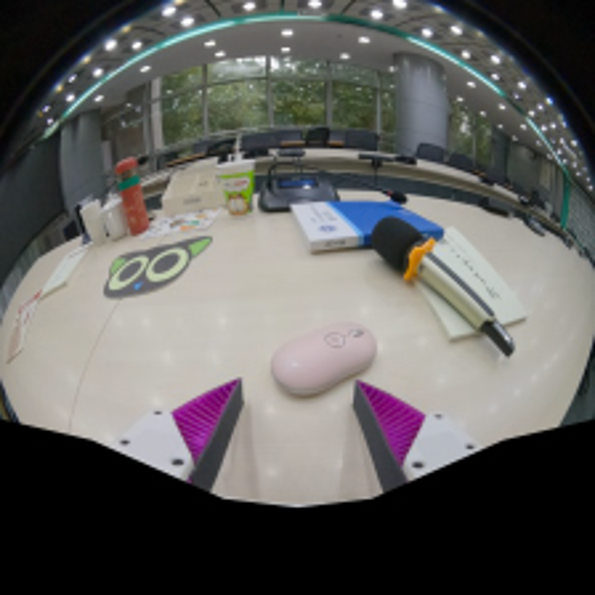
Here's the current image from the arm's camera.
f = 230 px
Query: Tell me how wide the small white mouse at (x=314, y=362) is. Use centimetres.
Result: about 4.8 centimetres
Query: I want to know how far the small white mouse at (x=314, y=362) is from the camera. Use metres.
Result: about 0.190 metres
